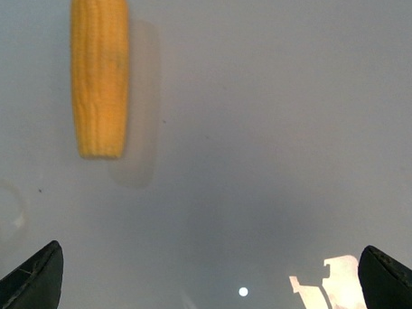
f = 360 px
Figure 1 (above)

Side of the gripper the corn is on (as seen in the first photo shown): left
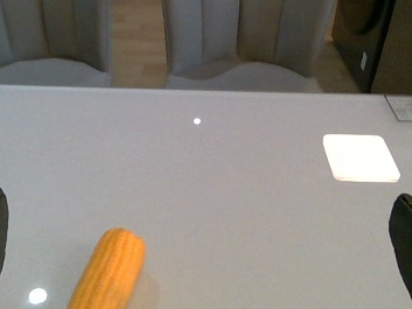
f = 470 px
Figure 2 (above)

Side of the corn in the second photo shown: left.
